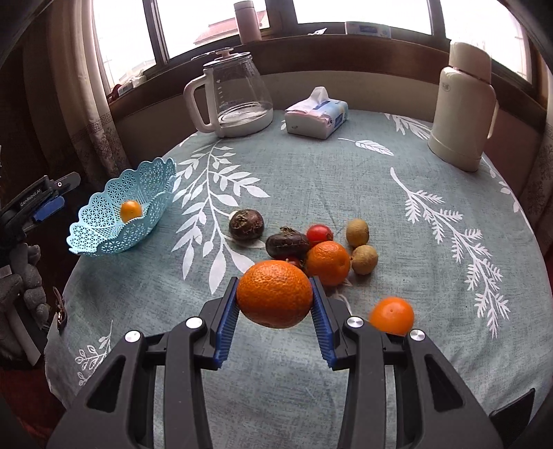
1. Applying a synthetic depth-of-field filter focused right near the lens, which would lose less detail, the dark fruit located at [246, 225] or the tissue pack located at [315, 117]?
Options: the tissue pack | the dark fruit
the dark fruit
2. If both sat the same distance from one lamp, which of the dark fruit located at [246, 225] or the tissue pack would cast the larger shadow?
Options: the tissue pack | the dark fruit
the tissue pack
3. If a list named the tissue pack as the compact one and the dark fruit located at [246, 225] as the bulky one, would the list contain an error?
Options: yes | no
yes
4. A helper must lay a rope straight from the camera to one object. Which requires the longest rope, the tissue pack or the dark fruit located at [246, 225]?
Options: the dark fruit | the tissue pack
the tissue pack
